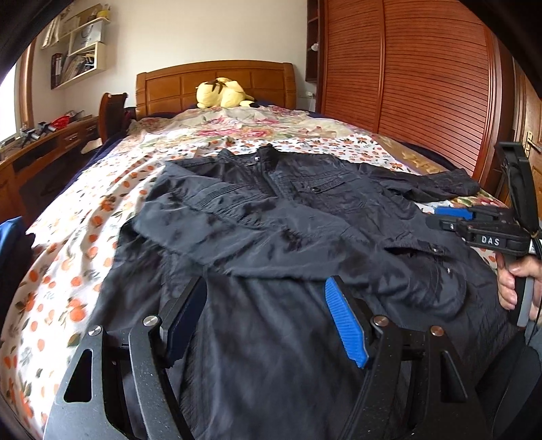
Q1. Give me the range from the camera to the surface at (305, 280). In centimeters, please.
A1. 19.7 centimeters

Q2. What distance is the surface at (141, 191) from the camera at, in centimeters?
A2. 39.1 centimeters

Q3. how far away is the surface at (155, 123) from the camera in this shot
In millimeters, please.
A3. 1215 millimeters

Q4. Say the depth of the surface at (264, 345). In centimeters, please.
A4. 13.8 centimeters

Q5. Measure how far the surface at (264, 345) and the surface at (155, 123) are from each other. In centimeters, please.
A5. 158.2 centimeters

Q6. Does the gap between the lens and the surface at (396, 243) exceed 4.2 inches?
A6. yes

